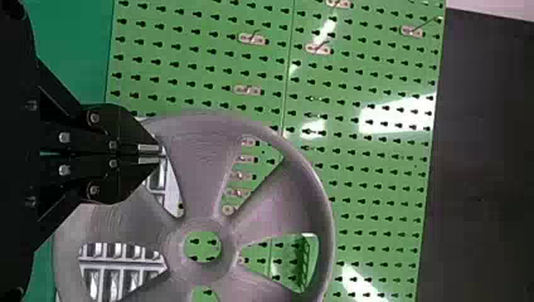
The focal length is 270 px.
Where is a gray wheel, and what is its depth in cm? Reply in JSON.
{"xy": [286, 208], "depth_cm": 32.0}
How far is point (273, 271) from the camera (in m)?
0.82
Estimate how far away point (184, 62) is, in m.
0.77
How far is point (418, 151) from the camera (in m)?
0.87
